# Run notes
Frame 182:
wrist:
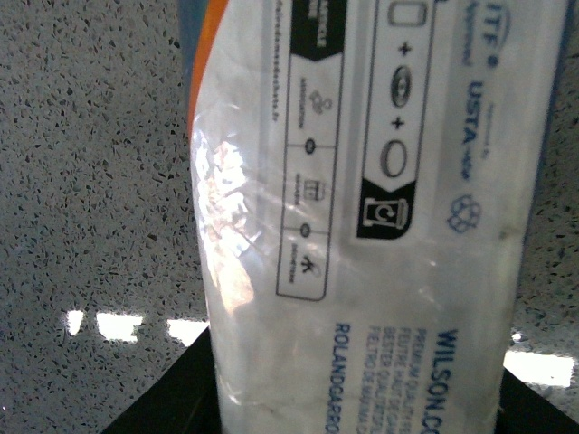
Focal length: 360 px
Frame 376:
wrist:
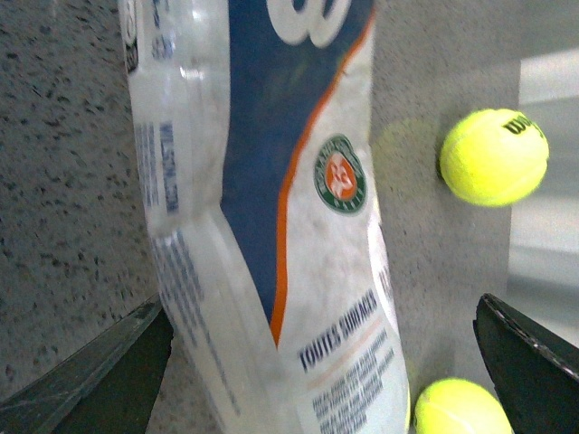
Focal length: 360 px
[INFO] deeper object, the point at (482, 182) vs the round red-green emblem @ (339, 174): point at (482, 182)
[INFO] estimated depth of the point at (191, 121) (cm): 7.5
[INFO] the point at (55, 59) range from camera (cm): 10.3
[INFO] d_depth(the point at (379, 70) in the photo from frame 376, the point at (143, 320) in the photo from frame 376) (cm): 13.4
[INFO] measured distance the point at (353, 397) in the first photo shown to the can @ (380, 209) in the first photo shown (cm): 3.1
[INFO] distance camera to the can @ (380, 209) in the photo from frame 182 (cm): 5.3
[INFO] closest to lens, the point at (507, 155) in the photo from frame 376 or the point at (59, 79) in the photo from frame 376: point at (59, 79) in the photo from frame 376
